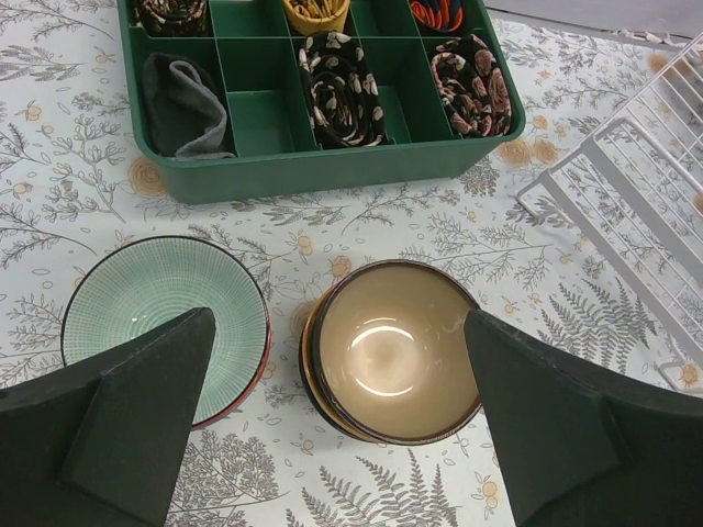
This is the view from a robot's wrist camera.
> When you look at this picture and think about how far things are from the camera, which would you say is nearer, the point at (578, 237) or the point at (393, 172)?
The point at (393, 172).
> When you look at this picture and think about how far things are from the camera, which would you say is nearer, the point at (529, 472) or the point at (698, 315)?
The point at (529, 472).
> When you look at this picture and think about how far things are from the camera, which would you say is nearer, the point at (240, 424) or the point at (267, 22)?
The point at (240, 424).
